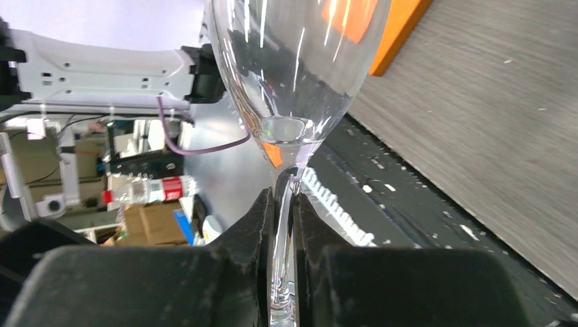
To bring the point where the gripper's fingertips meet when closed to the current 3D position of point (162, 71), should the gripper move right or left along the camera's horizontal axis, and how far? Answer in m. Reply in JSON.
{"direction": "left", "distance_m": 0.176}

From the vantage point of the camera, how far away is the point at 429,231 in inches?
12.45

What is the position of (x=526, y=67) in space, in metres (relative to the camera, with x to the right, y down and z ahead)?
(0.196, -0.081, 0.242)

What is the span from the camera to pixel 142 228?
290.4 centimetres

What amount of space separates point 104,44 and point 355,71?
0.731 meters

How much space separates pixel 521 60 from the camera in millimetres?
245

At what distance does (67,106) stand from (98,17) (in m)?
0.212

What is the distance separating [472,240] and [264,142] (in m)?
0.264

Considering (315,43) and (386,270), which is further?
(315,43)

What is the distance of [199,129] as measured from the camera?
806 mm

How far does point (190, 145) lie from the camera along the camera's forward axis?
2.837 ft

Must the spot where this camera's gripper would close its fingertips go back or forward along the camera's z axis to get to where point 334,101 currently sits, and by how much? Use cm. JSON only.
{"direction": "back", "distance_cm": 3.6}

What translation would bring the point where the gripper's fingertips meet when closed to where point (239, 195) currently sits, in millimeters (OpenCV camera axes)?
(-109, 50, 496)

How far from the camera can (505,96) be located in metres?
0.255

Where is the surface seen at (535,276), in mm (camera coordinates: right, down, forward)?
(208, 95, 247)

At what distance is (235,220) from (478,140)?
51.8cm

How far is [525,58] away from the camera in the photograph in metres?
0.243

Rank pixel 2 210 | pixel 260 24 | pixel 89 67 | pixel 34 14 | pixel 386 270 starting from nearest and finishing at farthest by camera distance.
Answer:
pixel 386 270, pixel 260 24, pixel 89 67, pixel 2 210, pixel 34 14

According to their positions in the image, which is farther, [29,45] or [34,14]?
[34,14]

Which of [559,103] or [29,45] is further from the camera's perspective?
[29,45]

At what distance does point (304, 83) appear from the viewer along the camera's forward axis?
4.24 inches

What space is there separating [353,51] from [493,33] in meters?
0.230

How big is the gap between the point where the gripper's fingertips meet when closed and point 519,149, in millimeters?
225

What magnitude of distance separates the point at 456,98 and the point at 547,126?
0.077 metres

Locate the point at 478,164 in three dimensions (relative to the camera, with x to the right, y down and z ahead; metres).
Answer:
(0.177, 0.000, 0.275)

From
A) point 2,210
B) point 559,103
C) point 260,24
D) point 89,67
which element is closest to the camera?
point 260,24

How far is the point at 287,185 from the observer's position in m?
0.126
